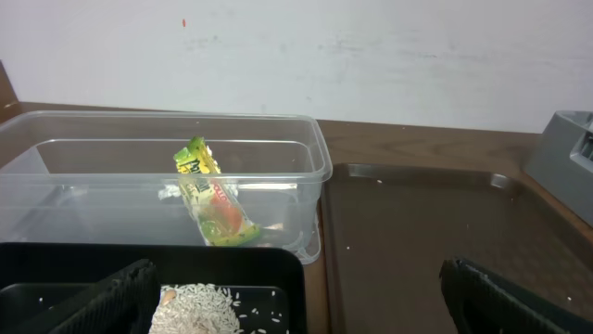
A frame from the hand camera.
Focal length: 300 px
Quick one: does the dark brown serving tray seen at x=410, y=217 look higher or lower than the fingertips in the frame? higher
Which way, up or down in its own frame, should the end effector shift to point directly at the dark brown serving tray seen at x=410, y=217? down
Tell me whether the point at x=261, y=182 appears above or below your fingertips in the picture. above
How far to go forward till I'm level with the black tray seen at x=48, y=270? about 5 inches
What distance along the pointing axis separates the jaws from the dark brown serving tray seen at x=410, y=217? about 9 inches
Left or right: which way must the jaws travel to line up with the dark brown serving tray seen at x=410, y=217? right
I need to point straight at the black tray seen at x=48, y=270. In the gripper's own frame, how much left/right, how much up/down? 9 inches to the left, 5 inches down
